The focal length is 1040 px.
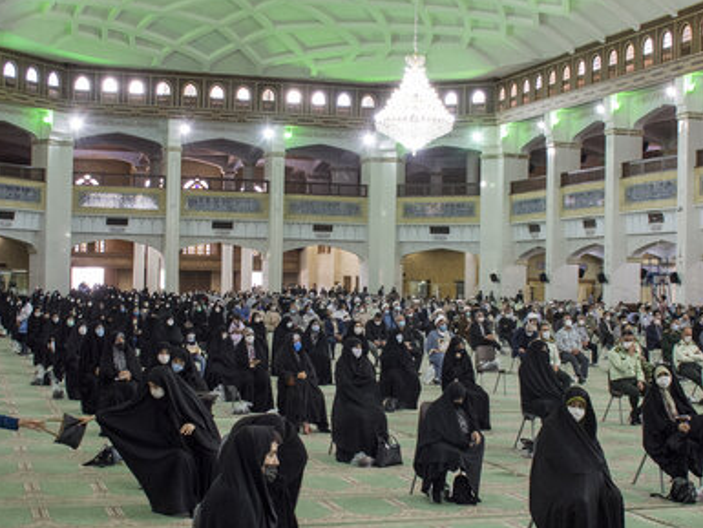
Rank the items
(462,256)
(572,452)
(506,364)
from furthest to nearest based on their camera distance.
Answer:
(462,256), (506,364), (572,452)

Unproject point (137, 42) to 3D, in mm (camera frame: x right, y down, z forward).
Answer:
(-6600, -6819, 32380)

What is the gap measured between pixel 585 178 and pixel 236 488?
87.9ft

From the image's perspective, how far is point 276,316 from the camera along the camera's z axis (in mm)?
22352

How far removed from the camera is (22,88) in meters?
30.7

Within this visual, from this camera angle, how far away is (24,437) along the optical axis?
959 cm

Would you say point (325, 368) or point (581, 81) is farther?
point (581, 81)

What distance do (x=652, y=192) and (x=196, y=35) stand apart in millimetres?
14887

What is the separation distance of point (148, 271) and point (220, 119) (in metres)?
8.55

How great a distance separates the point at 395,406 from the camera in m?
12.3

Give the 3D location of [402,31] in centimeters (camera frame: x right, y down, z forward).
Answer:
(155, -702, 3177)

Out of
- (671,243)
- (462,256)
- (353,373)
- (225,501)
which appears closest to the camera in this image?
(225,501)

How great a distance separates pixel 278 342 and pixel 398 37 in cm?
1938

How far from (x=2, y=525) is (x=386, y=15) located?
2660cm

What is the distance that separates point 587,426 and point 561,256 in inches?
976

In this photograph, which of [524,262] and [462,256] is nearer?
[524,262]

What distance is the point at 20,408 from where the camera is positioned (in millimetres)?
11647

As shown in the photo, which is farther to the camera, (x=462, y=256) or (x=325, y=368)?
(x=462, y=256)

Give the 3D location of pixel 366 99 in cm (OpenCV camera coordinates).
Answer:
(48, -540, 3440)

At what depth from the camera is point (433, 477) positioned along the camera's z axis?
7.15m

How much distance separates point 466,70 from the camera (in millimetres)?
32944

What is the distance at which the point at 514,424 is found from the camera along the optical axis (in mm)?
11178

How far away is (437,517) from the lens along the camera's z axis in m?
6.76
